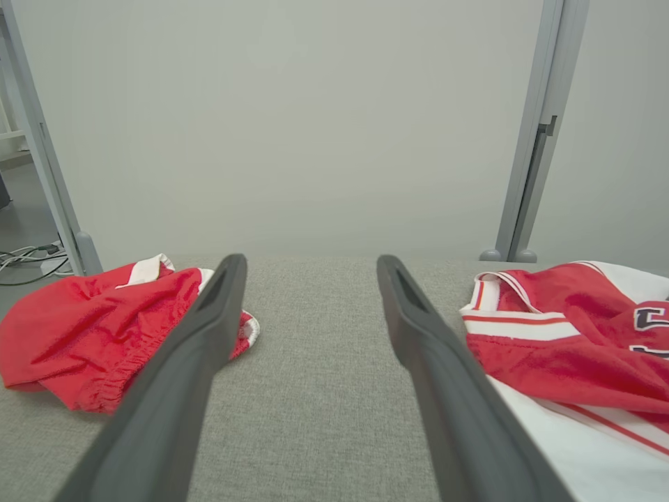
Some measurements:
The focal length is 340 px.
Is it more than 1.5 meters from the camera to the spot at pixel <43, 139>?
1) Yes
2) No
2
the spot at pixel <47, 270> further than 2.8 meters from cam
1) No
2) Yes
1
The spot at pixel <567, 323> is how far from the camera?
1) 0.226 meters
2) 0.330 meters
1
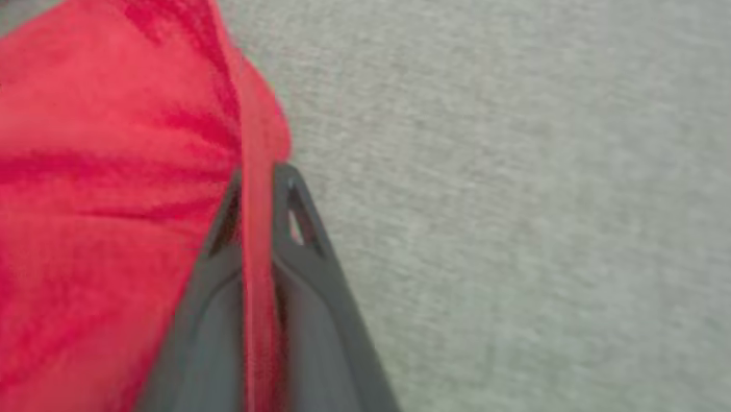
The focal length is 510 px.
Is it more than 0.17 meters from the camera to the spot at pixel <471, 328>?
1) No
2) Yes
1
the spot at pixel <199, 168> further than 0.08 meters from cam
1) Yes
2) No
1
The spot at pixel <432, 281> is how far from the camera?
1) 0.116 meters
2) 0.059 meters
1
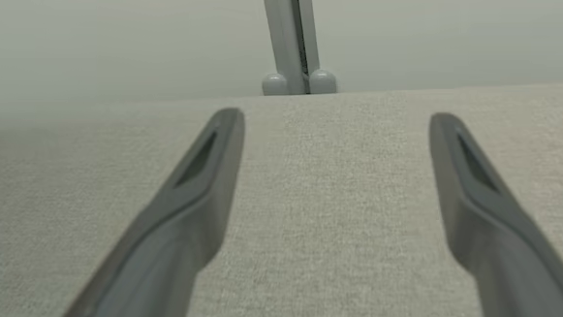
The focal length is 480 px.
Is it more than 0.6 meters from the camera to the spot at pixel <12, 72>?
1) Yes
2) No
1
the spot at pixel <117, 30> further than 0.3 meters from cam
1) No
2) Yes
2
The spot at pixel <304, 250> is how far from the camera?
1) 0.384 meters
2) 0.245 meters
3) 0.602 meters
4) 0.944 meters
2
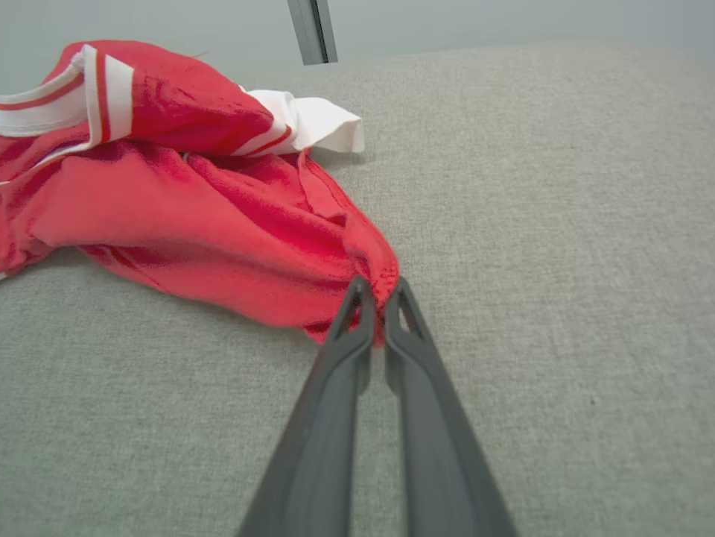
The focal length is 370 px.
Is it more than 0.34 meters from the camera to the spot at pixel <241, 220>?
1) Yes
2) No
2
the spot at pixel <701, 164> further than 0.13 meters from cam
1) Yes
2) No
1
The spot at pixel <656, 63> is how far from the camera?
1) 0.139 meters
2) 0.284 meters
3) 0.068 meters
2
